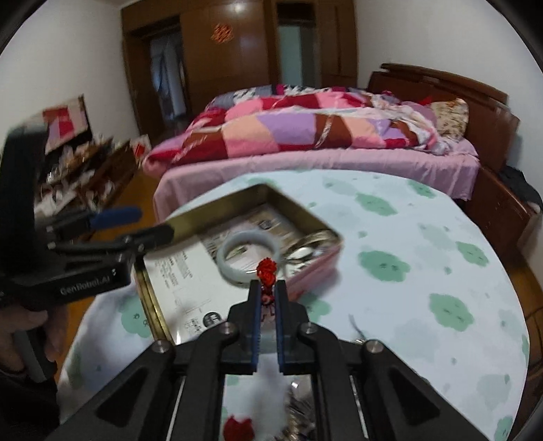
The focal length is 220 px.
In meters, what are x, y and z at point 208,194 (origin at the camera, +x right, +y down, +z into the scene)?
(-0.108, -0.046, 0.360)

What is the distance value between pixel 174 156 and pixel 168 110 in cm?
380.7

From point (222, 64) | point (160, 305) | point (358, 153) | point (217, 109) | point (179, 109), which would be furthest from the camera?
point (179, 109)

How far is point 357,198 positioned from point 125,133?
3166 millimetres

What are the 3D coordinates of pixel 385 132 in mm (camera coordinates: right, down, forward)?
(606, -471, 951)

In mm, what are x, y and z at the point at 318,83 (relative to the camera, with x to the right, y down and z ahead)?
(731, -2128, 2772)

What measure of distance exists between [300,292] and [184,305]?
12.1 centimetres

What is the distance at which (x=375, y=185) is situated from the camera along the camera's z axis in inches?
13.88

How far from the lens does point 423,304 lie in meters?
0.180

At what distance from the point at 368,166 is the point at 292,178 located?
649 mm

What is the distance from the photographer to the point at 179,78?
346.9cm

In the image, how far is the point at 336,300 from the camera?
7.99 inches

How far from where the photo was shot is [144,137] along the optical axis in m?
2.545

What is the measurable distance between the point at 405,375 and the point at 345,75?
376.7 centimetres

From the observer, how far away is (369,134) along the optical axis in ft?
3.000

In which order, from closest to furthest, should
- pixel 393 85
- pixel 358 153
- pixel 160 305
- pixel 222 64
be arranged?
pixel 160 305 < pixel 358 153 < pixel 393 85 < pixel 222 64

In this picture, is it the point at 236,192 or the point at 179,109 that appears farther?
the point at 179,109

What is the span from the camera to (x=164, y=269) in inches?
9.04

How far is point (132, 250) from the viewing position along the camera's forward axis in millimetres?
127

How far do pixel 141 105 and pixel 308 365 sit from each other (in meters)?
3.802

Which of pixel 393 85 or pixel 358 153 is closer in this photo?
pixel 358 153

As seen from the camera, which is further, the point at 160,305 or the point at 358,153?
the point at 358,153

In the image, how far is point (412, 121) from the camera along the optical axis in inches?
40.31
